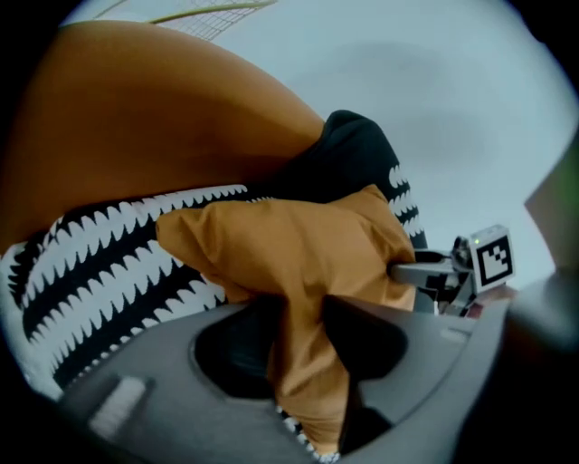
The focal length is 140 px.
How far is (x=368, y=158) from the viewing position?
0.853ft

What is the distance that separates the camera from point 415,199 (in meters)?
0.323

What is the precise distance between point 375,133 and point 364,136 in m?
0.037

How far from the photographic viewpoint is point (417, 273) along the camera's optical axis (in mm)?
150

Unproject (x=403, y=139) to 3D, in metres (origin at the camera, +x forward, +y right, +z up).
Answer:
(0.276, 0.307, 0.259)

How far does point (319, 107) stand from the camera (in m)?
0.338

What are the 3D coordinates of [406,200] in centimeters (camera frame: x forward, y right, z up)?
(26.8, 26.8, 7.4)

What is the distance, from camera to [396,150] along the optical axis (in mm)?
299

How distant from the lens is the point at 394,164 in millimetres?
262

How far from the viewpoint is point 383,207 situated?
19.2 centimetres

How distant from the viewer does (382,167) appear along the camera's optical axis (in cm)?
26.3

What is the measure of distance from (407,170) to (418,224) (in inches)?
6.32
